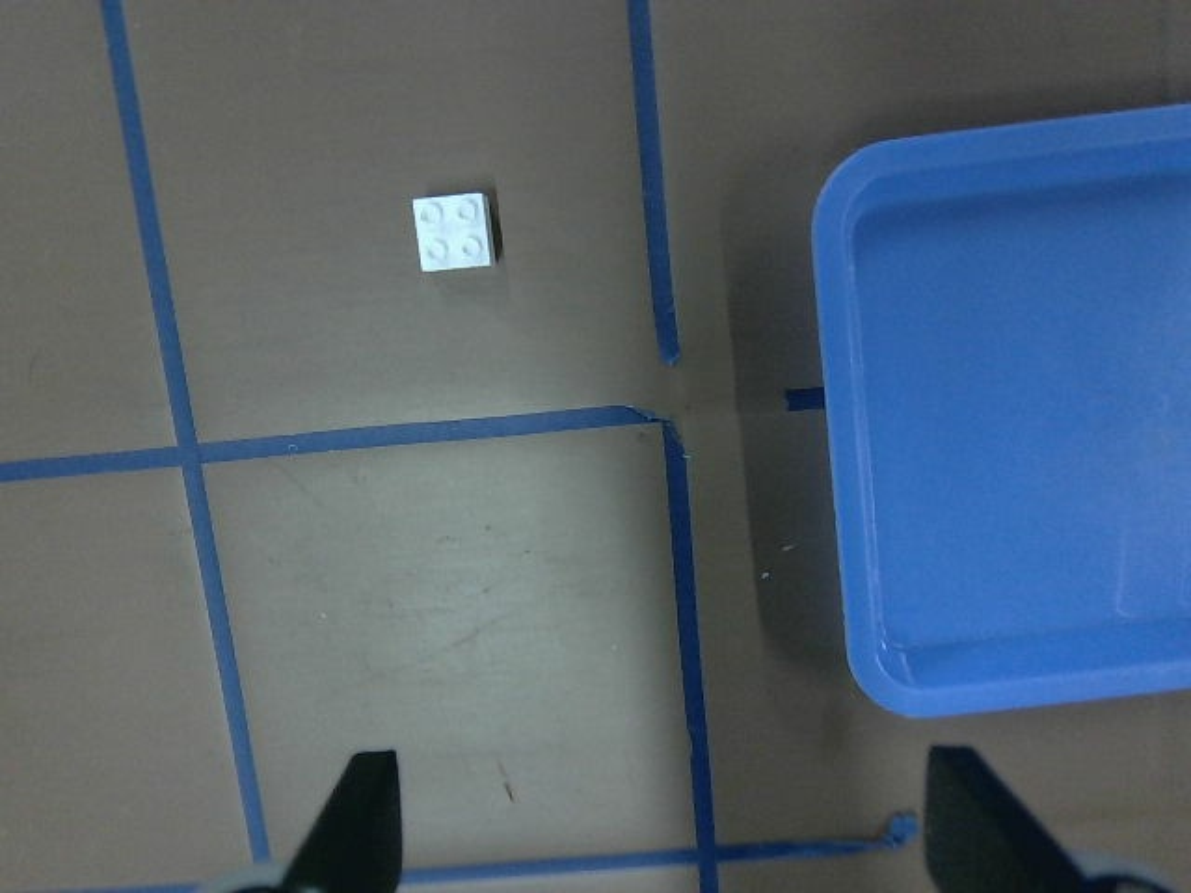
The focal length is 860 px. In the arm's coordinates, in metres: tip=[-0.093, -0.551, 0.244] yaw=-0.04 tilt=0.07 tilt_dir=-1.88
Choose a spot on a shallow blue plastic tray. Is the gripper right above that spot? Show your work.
Shallow blue plastic tray: at (1002, 268)
Spot straight below the gripper: (636, 472)
Gap right in the image ≈ 0.170 m
Gap up in the image ≈ 0.098 m
Image right, in the arm's axes = (cos(yaw), sin(yaw)) = (cos(-0.04), sin(-0.04)) = (0.999, -0.040)
Image up, in the arm's axes = (-sin(yaw), cos(yaw)) = (0.040, 0.999)
Move = gap right * image right + gap up * image up = 0.170 * (0.999, -0.040) + 0.098 * (0.040, 0.999) = (0.174, 0.091) m
New position = tip + move = (-0.093, -0.551) + (0.174, 0.091) = (0.081, -0.460) m
Distance to move = sqrt(0.174^2 + 0.091^2) = 0.196 m
Lined up (within 0.02 m)? 0.196 >= 0.02, so no
